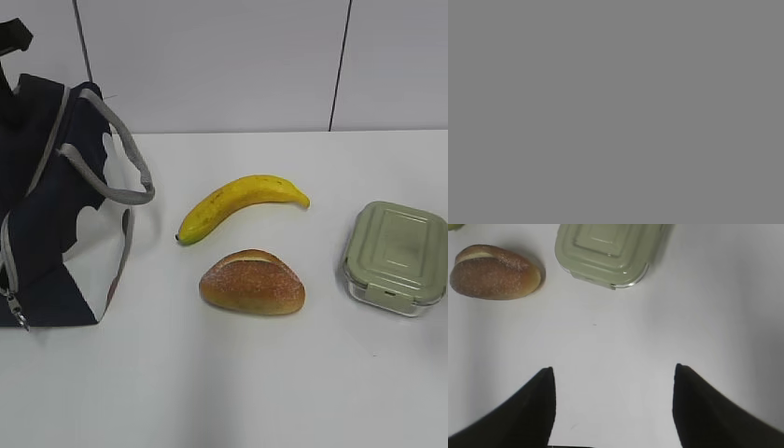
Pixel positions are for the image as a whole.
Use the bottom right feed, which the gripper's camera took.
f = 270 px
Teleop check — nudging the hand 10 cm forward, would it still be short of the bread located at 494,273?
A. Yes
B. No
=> A
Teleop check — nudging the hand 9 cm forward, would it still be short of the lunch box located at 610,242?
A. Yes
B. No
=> A
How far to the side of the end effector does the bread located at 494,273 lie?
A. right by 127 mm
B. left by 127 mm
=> B
